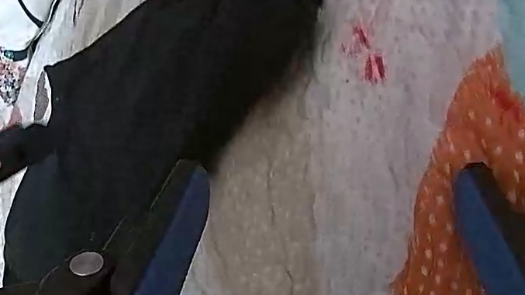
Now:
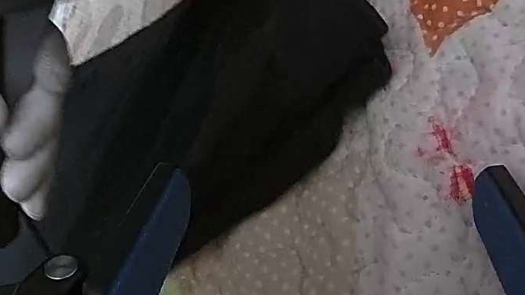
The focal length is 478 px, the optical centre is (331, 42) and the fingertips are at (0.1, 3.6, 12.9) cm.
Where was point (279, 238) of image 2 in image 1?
[251, 142]
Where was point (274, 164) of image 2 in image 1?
[243, 90]
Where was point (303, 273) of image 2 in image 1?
[269, 166]
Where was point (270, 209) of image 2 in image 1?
[244, 122]
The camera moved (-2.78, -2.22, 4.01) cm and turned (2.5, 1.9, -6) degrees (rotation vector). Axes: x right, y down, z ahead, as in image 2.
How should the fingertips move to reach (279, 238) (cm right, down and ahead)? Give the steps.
Same point in image 1: (251, 142)
Lens distortion: too large to triangulate
Estimated depth ≈ 16.0 cm
Right of the camera ≈ -1.9 cm
Down from the camera ≈ 7.0 cm
From the fingertips = (right, down, depth) - fingertips = (-1.9, 7.0, 16.0) - (0.1, 3.6, 12.9) = (-2.0, 3.4, 3.1) cm
Between the fingers? no
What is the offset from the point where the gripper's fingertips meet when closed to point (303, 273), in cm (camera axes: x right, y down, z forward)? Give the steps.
Same point in image 1: (269, 166)
Lens distortion: too large to triangulate
Estimated depth ≈ 14.7 cm
Right of the camera ≈ -0.9 cm
Down from the camera ≈ 7.7 cm
From the fingertips = (right, down, depth) - fingertips = (-0.9, 7.7, 14.7) - (0.1, 3.6, 12.9) = (-1.0, 4.1, 1.8) cm
Between the fingers? no
